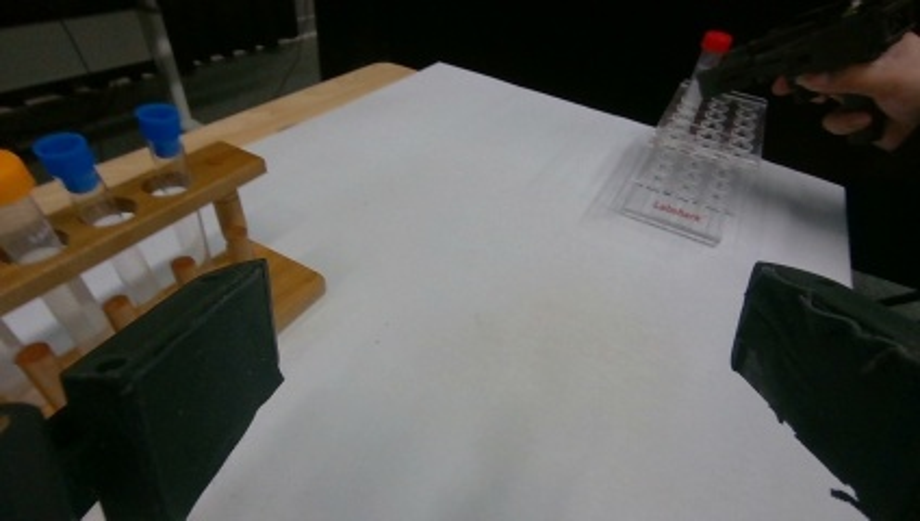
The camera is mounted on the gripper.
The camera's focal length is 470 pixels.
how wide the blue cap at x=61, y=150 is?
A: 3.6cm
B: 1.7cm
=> B
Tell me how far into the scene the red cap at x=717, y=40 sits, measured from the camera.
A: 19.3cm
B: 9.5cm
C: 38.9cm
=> C
